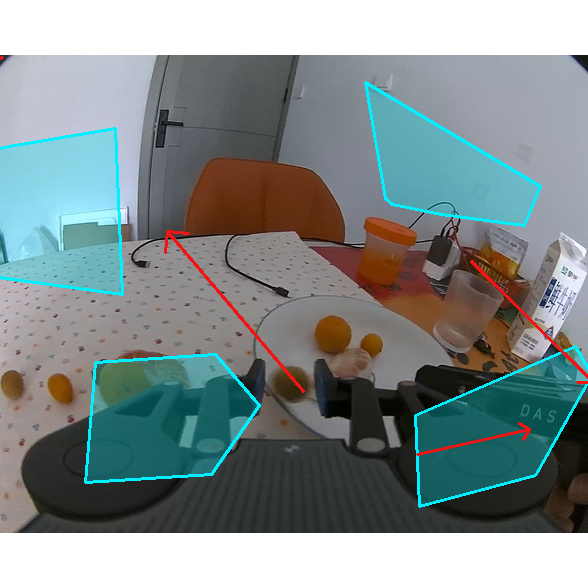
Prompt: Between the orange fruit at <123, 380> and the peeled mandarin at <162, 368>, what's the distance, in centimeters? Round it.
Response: 4 centimeters

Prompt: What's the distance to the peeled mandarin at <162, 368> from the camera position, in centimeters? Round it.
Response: 21 centimeters

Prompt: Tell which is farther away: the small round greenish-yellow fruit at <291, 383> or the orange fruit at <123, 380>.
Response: the orange fruit

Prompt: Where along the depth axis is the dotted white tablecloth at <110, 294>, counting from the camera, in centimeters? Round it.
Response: 31 centimeters

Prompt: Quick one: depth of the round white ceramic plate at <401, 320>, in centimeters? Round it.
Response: 32 centimeters

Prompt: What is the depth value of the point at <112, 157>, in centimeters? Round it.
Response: 118 centimeters

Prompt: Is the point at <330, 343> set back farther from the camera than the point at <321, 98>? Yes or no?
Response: no

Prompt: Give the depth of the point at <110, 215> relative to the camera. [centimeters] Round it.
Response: 134 centimeters

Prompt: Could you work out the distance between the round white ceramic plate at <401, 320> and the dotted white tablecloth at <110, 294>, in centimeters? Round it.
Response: 38 centimeters

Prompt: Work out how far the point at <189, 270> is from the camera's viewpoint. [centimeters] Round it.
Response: 40 centimeters

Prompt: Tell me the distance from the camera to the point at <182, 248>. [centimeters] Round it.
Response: 47 centimeters

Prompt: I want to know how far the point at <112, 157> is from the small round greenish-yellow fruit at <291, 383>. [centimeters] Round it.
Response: 172 centimeters

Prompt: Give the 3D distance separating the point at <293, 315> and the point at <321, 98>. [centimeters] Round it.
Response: 148 centimeters

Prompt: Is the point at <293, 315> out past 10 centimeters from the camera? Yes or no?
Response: yes

